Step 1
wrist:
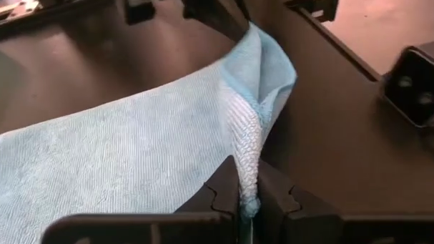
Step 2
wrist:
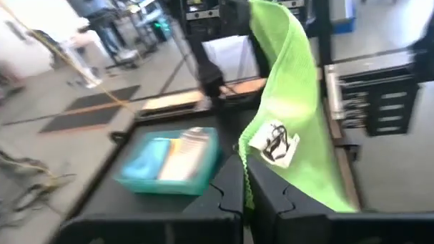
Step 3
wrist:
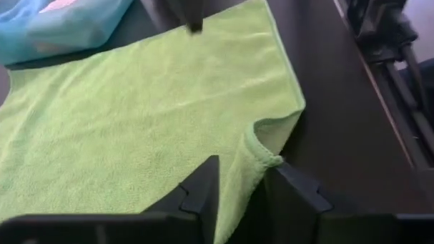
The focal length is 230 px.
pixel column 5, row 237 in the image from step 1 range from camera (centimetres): 15.8
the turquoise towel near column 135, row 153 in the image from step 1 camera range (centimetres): 18.5
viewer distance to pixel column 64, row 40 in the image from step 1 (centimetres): 38.0
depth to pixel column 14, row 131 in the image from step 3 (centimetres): 28.9
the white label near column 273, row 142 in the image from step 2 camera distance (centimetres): 11.6
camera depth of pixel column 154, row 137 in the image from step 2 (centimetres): 73.8
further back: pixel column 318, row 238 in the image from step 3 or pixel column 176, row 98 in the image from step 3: pixel column 176, row 98 in the image from step 3
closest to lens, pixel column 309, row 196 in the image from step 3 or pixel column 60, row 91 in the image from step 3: pixel column 309, row 196 in the image from step 3
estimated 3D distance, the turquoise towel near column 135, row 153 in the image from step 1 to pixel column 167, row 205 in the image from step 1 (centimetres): 5.4
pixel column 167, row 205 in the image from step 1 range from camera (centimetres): 15.4
